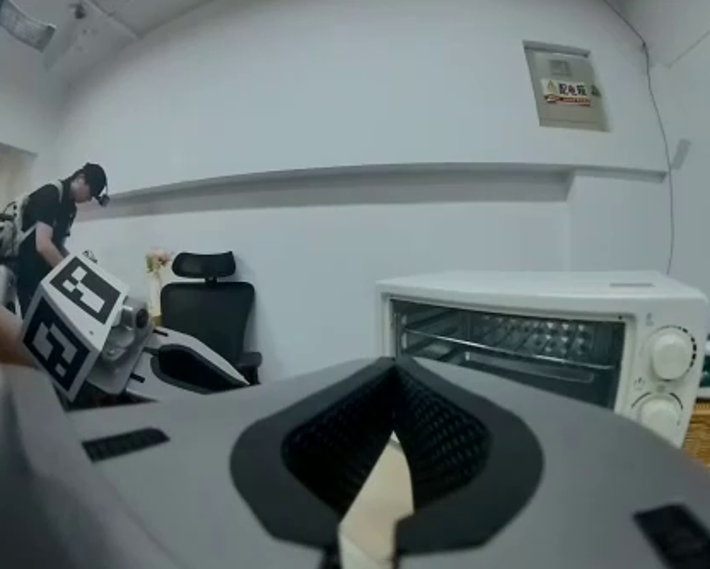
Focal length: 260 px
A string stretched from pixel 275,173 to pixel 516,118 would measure 1.268 m.
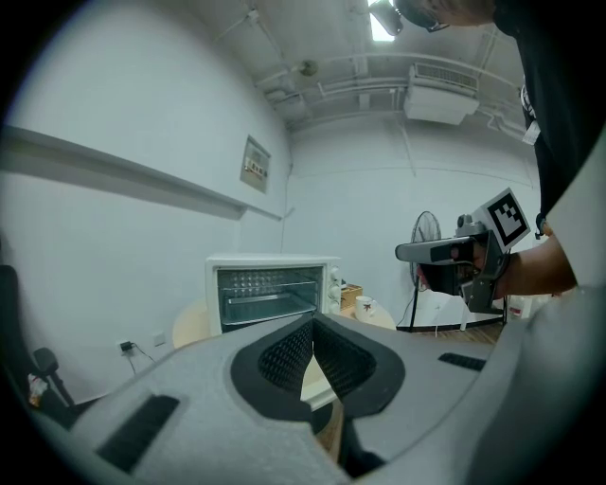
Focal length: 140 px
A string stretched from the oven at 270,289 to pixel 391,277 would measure 1.548 m.
